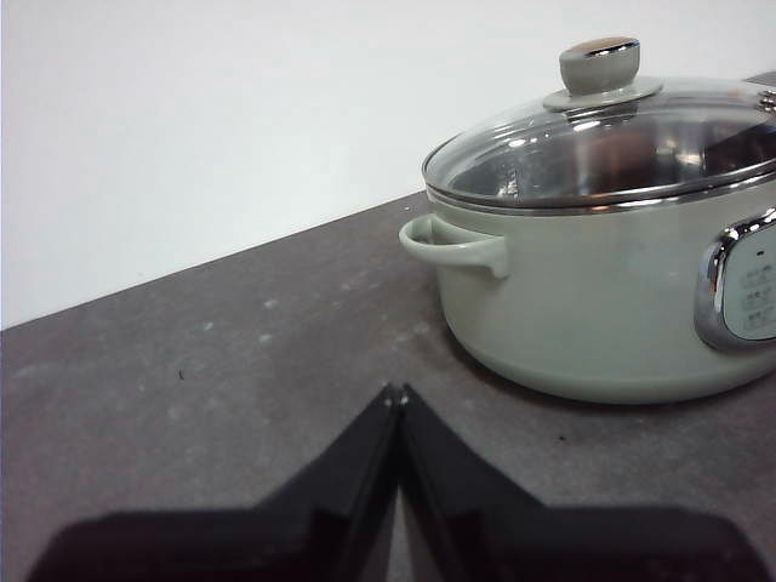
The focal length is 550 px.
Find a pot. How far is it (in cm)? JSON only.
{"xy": [597, 235], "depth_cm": 26.6}
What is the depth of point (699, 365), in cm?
28.8
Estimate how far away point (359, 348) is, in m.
0.458
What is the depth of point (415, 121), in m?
0.781
